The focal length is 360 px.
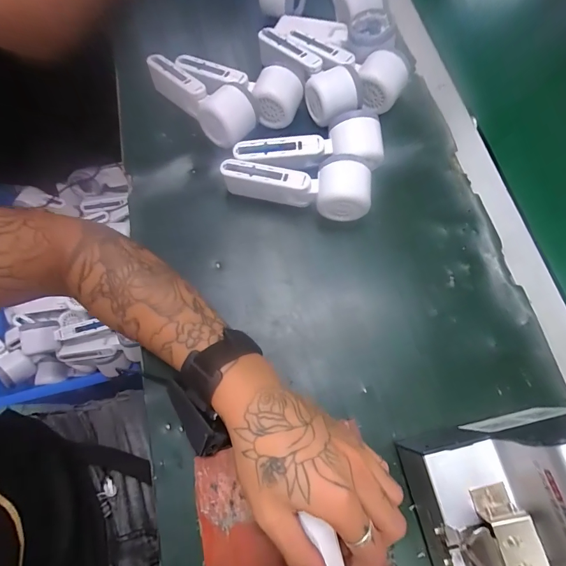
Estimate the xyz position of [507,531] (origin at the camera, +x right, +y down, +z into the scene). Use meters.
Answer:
(0.143, 0.158, 0.228)

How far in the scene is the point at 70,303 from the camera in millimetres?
626

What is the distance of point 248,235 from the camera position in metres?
0.421

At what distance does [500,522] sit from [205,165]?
0.426m

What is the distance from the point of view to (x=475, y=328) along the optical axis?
374mm

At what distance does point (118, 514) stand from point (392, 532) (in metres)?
0.332

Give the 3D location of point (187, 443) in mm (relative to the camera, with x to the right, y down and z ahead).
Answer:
(-91, 152, 339)

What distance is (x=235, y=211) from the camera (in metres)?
0.428

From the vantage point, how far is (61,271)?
1.026 ft

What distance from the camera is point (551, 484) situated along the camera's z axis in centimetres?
21.4

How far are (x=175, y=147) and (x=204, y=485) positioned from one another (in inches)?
14.93

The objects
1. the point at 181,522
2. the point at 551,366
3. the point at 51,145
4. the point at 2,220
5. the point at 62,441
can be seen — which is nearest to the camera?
the point at 2,220

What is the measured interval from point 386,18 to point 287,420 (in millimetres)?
468

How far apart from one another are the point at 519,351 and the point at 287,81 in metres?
0.380

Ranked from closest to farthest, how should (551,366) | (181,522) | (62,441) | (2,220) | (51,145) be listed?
(2,220)
(181,522)
(551,366)
(62,441)
(51,145)

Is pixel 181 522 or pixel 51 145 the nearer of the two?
pixel 181 522

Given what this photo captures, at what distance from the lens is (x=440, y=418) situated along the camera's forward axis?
35.3 cm

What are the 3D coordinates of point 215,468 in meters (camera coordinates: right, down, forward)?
(-0.057, 0.155, 0.301)

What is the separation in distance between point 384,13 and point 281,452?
49.9 centimetres

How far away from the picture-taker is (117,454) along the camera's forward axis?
17.59 inches

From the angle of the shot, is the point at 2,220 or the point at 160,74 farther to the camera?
the point at 160,74

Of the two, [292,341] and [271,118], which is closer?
[292,341]

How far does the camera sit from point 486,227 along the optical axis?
403 millimetres
